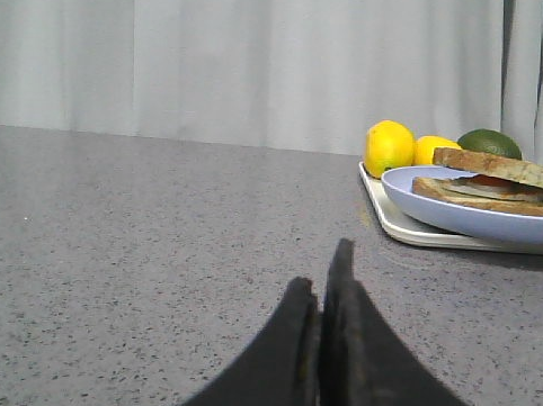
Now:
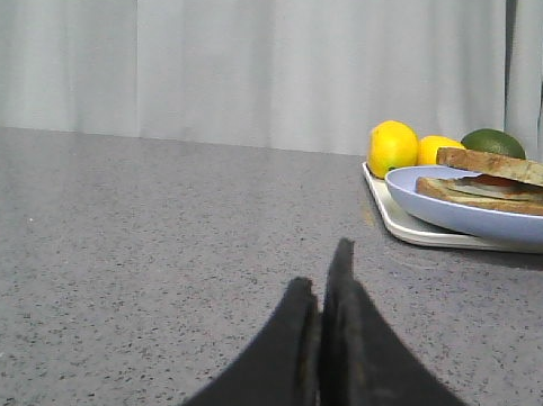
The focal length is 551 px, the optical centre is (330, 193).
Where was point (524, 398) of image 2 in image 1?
[518, 398]
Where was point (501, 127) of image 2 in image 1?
[498, 127]
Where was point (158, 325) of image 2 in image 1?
[152, 325]
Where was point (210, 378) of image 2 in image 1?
[204, 378]
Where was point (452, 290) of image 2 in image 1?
[447, 290]
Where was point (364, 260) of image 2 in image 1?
[360, 260]
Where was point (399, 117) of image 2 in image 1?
[396, 117]
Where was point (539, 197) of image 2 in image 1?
[534, 197]
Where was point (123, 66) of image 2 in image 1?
[119, 65]
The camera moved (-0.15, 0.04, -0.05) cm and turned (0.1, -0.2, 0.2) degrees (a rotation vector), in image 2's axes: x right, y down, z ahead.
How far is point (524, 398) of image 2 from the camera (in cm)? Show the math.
Same point in image 1: (518, 398)
Lens distortion: small
Corrected for the turn = (518, 398) rotated by (-0.1, 0.2, -0.2) degrees = (521, 399)
Parallax in x = 521 − 524 = -3 px, too small to triangulate
Depth by eye ≈ 28.4 cm
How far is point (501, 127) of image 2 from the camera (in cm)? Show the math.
Same point in image 1: (498, 127)
Lens distortion: small
Corrected for the turn = (498, 127) rotated by (-0.1, 0.2, -0.2) degrees = (500, 127)
Parallax in x = 500 − 501 = -1 px, too small to triangulate
Depth by eye ≈ 79.4 cm
